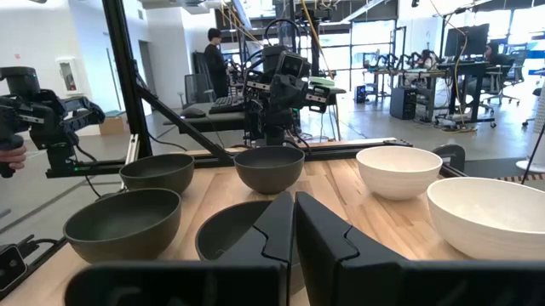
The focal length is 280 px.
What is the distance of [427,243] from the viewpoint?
15.66 inches

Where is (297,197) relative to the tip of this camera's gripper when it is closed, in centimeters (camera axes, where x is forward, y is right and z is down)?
(-0.8, -0.1, -0.3)

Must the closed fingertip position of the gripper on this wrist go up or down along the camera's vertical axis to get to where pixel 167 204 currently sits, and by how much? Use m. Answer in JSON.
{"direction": "down", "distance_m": 0.062}

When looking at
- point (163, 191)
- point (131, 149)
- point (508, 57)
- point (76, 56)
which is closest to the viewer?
point (163, 191)

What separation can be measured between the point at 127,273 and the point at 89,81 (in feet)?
18.879

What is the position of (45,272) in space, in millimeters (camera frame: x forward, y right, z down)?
(390, -321, 167)

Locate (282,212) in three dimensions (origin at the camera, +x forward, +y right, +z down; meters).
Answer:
(0.085, 0.004, 0.018)

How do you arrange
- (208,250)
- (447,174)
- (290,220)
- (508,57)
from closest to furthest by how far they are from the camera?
(290,220)
(208,250)
(447,174)
(508,57)

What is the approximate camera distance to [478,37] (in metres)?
3.900

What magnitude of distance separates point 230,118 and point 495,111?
562.0 centimetres

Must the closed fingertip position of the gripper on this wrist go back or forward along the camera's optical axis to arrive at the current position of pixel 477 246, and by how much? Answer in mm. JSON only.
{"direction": "forward", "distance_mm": 211}

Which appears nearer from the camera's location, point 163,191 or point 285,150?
point 163,191

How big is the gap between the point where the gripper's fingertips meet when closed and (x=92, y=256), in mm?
328

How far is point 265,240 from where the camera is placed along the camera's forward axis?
6.6cm

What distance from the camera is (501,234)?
0.971ft

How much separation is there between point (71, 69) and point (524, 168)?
6.356 metres

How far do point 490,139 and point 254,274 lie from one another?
4618 millimetres

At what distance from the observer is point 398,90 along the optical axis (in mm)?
4942

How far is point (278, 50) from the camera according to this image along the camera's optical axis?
2.034 feet

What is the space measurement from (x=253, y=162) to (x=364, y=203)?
265mm

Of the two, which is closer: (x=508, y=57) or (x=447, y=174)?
(x=447, y=174)

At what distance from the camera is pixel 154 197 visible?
18.35 inches

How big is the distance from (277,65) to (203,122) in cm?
64.6

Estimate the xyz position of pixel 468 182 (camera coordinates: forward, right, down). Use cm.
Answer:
(41.8, 30.2, 4.1)

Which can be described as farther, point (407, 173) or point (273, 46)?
point (273, 46)

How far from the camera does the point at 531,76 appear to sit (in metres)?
4.443

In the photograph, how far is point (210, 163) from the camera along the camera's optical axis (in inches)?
30.49
